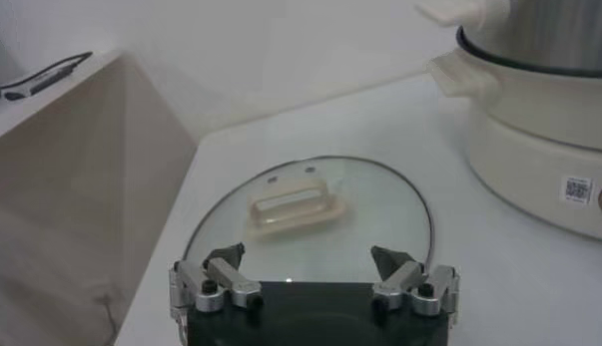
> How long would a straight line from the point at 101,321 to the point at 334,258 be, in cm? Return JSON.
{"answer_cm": 110.3}
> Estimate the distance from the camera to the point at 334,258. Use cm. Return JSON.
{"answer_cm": 34.1}
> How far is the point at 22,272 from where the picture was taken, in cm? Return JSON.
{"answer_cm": 93.8}
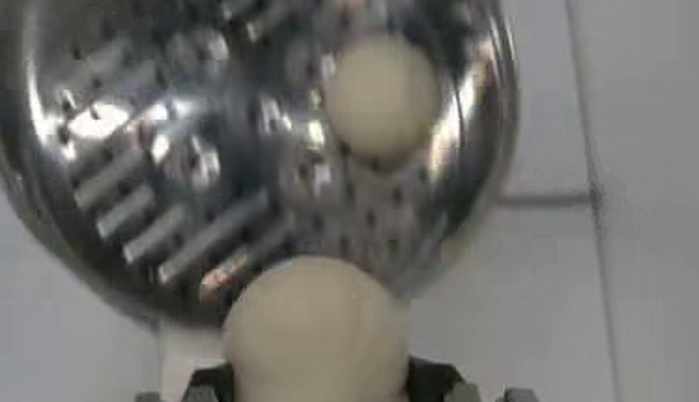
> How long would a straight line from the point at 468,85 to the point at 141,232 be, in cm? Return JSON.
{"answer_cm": 21.8}
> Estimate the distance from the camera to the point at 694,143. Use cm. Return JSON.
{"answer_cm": 48.6}
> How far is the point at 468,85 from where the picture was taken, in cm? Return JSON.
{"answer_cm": 38.5}
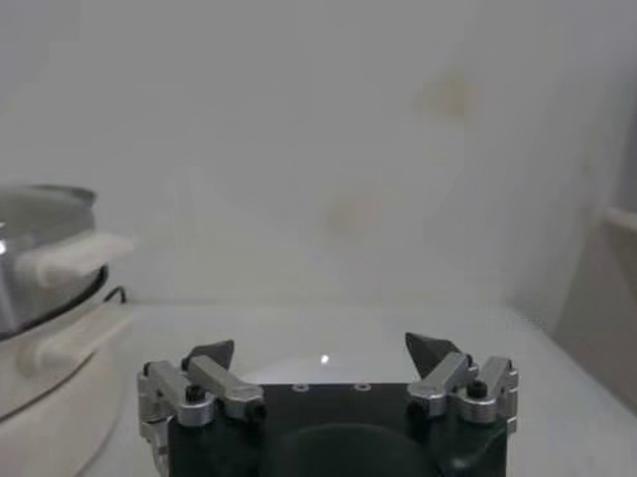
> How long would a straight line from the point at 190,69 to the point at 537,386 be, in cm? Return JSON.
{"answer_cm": 59.5}
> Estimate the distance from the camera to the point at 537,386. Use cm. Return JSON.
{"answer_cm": 47.9}
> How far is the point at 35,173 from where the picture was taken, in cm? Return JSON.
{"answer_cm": 62.4}
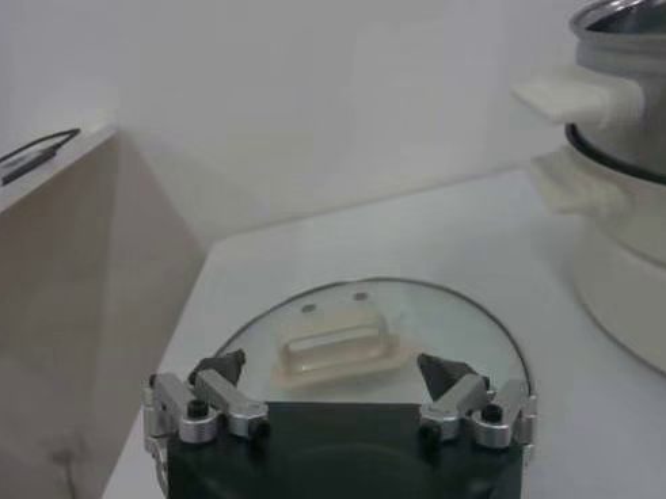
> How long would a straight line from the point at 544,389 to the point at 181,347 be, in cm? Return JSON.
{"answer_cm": 35.3}
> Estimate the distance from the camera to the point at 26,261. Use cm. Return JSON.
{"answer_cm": 72.5}
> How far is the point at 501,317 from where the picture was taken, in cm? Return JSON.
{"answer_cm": 40.1}
